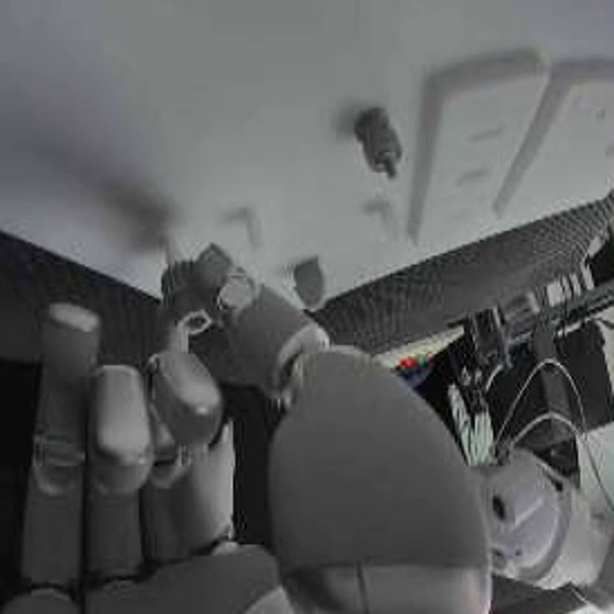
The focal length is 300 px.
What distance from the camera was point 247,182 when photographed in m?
0.119

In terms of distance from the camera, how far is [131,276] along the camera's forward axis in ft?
0.459

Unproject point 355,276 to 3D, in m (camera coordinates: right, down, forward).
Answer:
(0.039, -0.020, 0.245)

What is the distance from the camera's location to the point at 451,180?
15.0cm

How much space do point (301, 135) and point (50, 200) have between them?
0.093 metres

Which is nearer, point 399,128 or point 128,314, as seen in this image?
point 399,128

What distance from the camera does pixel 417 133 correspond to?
122mm

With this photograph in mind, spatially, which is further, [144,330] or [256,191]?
[144,330]

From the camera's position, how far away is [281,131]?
0.102 m

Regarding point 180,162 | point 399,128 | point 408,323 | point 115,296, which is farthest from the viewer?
point 408,323

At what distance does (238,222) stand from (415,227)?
0.113 m

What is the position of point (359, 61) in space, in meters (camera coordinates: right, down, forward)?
(0.019, -0.062, 0.087)

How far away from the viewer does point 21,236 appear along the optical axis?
83 millimetres

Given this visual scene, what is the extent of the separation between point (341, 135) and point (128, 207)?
85 mm

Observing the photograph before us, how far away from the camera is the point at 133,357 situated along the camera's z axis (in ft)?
0.792

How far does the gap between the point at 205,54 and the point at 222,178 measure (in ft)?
0.147

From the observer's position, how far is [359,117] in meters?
0.108

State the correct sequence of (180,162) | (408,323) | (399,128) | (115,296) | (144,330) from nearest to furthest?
(180,162)
(399,128)
(115,296)
(144,330)
(408,323)

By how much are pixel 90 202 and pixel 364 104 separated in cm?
10.3

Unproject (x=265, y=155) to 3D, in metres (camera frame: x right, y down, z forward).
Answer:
(-0.014, -0.046, 0.110)

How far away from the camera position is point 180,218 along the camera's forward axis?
12.0cm

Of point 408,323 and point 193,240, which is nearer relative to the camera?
point 193,240

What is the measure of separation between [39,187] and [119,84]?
0.141 feet
